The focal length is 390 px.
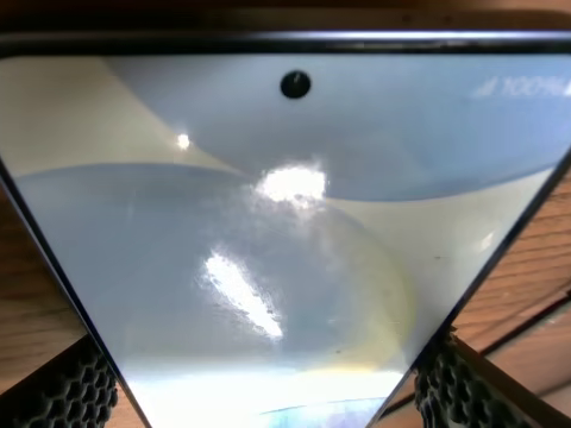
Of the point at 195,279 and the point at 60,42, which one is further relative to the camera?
the point at 195,279

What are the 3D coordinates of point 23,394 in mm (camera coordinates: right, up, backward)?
(-46, -32, -64)

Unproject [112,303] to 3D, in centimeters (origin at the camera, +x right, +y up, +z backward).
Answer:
(-3.1, -1.6, -6.6)

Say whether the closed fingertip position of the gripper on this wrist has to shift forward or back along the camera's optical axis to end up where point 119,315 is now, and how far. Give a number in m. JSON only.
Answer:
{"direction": "back", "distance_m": 0.025}

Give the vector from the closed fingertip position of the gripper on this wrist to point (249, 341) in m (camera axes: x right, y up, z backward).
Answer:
(0.002, 0.007, 0.014)

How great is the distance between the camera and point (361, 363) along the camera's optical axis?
93 mm

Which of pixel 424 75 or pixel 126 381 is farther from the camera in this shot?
pixel 126 381

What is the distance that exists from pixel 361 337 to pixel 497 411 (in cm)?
2.6

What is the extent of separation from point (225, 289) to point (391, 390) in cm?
6.7

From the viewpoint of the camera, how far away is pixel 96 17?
43 mm

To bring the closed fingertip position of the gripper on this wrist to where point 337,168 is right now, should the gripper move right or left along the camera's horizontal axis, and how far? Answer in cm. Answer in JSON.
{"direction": "right", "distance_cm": 1.6}

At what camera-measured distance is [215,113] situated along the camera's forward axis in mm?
43

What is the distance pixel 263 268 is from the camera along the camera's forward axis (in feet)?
0.211

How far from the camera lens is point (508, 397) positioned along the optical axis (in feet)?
0.229

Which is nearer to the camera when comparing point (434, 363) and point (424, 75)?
point (424, 75)

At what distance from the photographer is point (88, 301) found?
65 mm

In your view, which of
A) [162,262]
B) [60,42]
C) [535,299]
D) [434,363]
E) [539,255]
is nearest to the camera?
[60,42]

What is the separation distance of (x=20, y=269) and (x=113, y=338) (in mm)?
22

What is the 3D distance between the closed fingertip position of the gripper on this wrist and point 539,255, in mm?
103

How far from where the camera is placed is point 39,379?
2.66 inches

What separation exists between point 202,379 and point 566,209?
110mm

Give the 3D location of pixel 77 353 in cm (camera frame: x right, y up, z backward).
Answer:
(-4.3, -2.9, -7.6)

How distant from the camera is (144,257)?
59mm

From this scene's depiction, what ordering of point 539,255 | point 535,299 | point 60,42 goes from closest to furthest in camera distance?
point 60,42 < point 539,255 < point 535,299

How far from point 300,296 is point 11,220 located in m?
0.051

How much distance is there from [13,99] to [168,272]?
3.4 centimetres

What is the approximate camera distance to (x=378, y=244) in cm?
6.3
